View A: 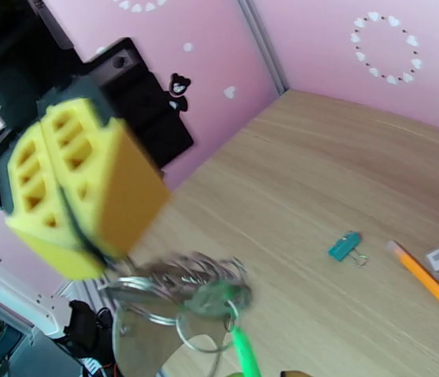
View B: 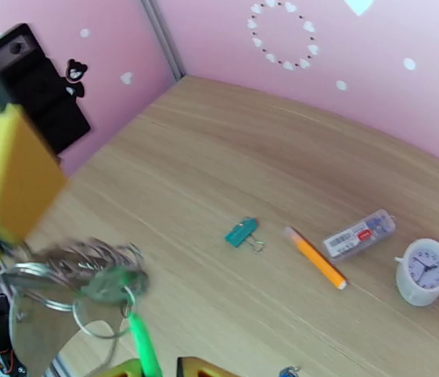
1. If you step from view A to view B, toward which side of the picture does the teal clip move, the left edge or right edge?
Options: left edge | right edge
left edge
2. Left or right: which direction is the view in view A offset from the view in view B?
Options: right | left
left
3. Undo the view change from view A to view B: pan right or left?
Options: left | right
left
